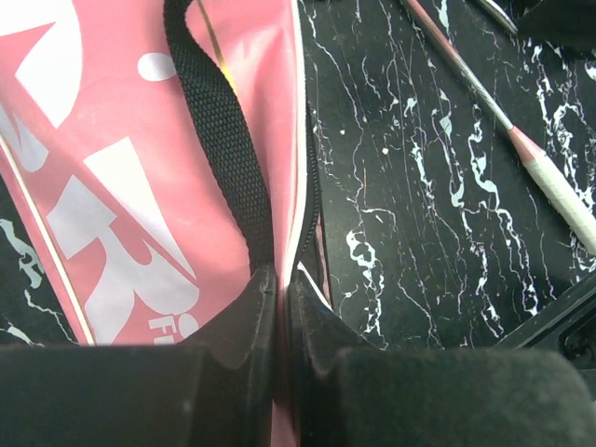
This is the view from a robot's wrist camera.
pixel 553,72 depth: 47.5 cm
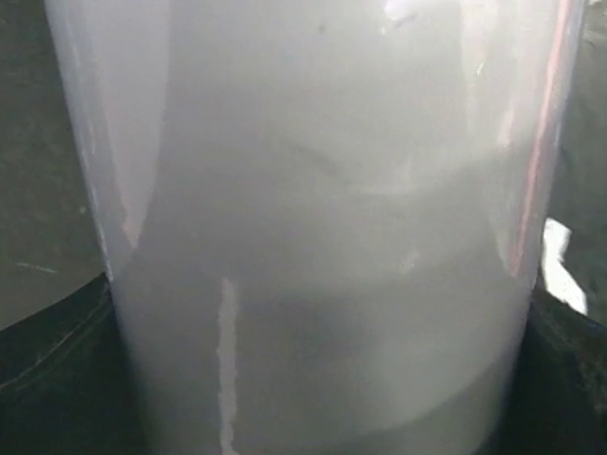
pixel 382,204 depth: 6.8 cm
